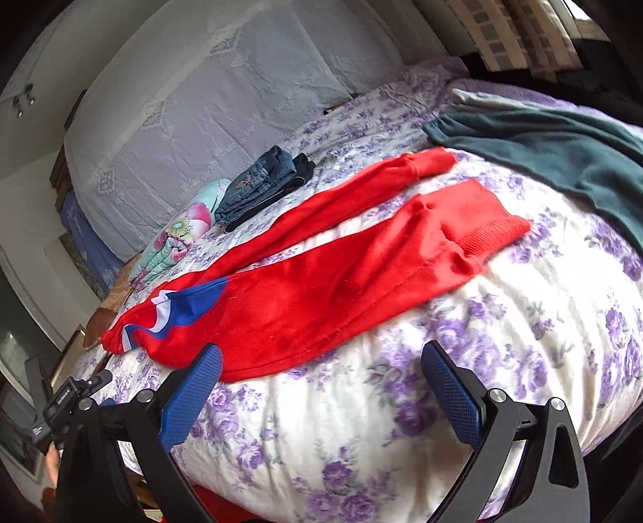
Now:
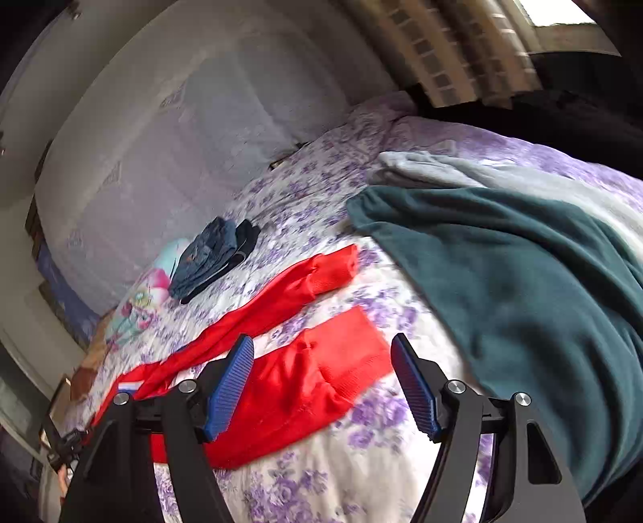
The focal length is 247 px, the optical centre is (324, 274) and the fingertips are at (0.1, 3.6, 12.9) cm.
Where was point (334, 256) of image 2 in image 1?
[427, 152]
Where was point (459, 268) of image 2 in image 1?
[544, 154]
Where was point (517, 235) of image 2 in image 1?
[582, 134]
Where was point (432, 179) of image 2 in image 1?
[506, 106]
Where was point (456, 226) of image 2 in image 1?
[533, 133]
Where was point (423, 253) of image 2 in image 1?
[510, 149]
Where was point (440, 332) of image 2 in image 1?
[545, 186]
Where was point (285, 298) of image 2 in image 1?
[386, 177]
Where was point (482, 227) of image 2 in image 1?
[554, 131]
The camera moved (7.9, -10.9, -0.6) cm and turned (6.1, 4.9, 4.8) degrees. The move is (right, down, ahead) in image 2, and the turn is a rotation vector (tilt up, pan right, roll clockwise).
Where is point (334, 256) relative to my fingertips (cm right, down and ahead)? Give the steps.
Match in image 1: (427, 152)
Lens distortion: too large to triangulate
Estimated depth ~ 28.5 cm
Right of the camera = (x - centre x) * depth / focal length = (334 - 324) * 28.5 / 247 = 1.2 cm
Down from the camera = (y - centre y) * depth / focal length = (256 - 274) * 28.5 / 247 = -2.1 cm
Offset = (right, down, depth) - fingertips = (1.2, -2.1, 28.5) - (0.1, 3.6, 12.9) = (1.1, -5.7, 15.6) cm
Between the fingers? no
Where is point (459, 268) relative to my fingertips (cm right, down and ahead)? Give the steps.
Match in image 1: (544, 154)
Lens distortion: too large to triangulate
Estimated depth ~ 17.4 cm
Right of the camera ~ 10.7 cm
Down from the camera ~ -0.5 cm
Offset = (right, down, depth) - fingertips = (10.7, -0.5, 17.4) - (0.1, 3.6, 12.9) = (10.6, -4.1, 4.5) cm
Between the fingers? no
